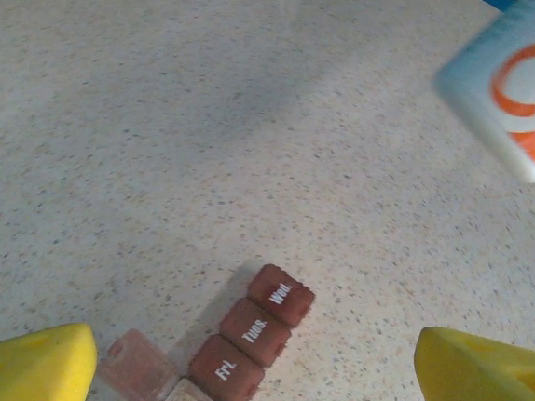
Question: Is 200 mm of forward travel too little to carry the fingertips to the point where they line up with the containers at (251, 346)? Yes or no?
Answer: No.

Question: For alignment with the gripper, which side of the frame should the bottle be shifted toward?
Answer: Left.

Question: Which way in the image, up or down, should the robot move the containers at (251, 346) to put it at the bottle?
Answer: Up.

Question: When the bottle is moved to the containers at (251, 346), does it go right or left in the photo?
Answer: Left.

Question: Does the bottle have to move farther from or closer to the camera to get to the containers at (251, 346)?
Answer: Farther.

